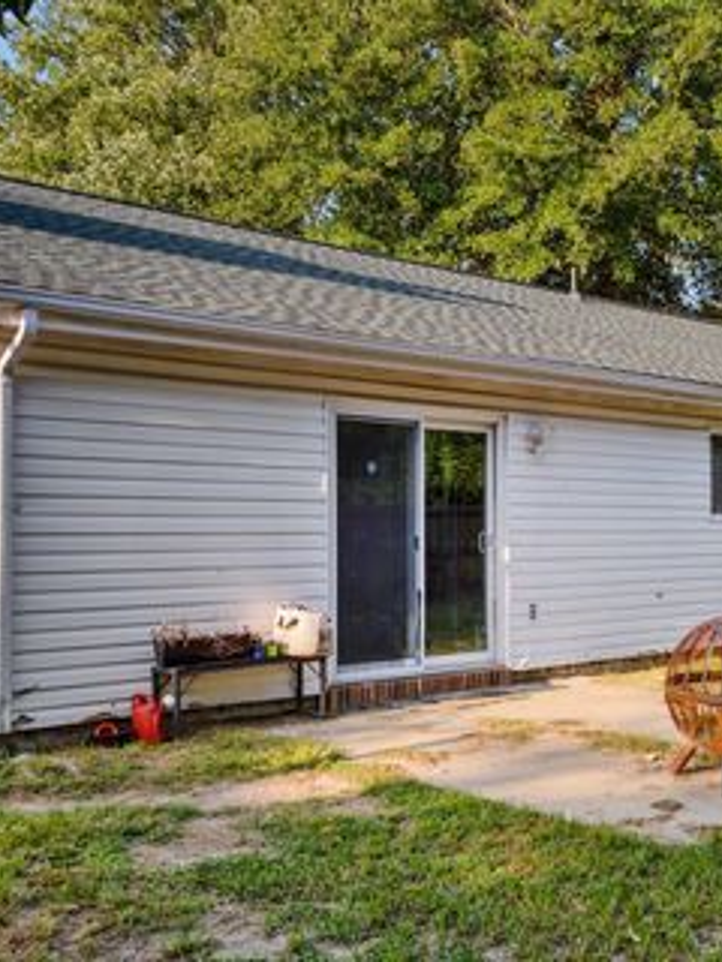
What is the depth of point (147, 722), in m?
6.121
